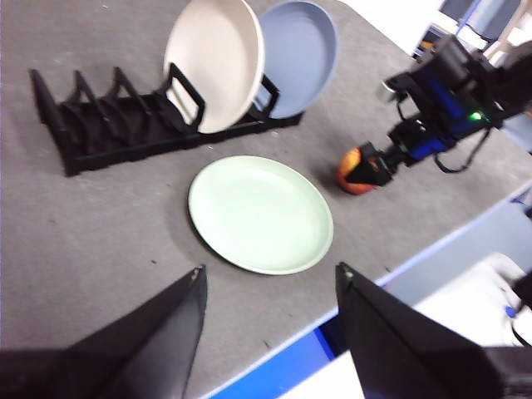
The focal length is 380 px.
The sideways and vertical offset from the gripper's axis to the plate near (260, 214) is 1 in left and 5 in down.
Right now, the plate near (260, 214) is 16 in from the gripper tips.
